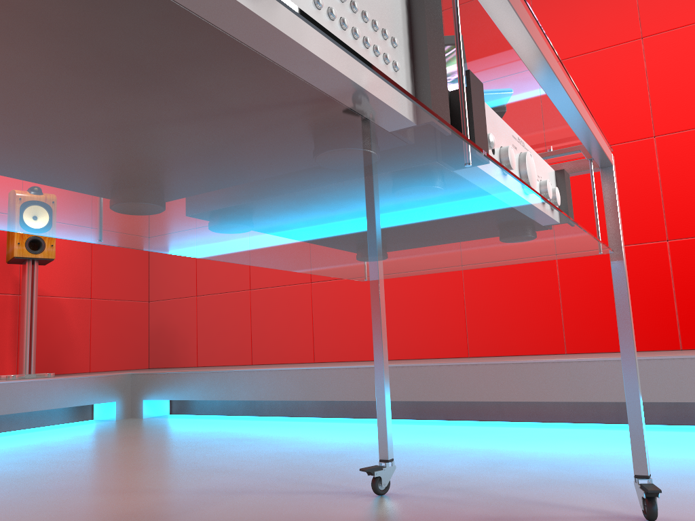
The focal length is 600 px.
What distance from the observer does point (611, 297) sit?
2.87 m

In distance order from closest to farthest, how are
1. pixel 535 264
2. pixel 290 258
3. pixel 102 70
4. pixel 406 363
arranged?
pixel 102 70
pixel 290 258
pixel 406 363
pixel 535 264

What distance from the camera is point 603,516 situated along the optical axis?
110 centimetres

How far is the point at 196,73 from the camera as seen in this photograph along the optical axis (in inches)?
12.8

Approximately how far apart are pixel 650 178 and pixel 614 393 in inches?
48.5

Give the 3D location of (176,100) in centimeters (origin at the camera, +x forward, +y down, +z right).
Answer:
(36, -10, -10)

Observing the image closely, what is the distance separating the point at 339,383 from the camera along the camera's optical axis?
2684mm

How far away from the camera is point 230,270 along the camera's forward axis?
164 inches

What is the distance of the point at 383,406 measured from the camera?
1.36 m

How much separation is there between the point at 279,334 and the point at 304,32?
367cm

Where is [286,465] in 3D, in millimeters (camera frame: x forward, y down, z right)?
(1742, 594, -178)

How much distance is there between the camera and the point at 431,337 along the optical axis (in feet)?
10.9

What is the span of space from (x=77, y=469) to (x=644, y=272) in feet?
8.15

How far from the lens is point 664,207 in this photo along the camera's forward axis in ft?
9.16

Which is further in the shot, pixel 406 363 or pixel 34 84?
pixel 406 363

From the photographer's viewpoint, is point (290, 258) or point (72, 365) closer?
point (290, 258)

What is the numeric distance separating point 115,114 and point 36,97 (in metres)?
0.04

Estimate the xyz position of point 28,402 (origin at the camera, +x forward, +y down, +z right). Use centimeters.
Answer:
(289, 68, -153)

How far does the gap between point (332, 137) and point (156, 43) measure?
0.16 meters

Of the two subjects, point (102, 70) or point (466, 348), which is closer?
point (102, 70)

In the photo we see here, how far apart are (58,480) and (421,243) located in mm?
1365

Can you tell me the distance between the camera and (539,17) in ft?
10.5

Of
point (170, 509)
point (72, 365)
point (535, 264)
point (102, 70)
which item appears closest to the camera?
point (102, 70)
